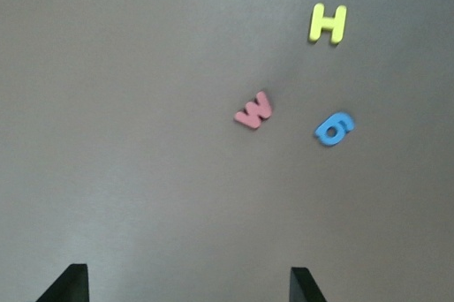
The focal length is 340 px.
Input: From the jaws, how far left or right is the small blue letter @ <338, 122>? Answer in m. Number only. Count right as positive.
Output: 0.131
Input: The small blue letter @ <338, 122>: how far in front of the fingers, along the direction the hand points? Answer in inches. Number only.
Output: 6.6
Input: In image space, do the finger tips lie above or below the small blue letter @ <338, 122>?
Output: below
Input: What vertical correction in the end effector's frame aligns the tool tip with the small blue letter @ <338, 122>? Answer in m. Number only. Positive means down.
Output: -0.079
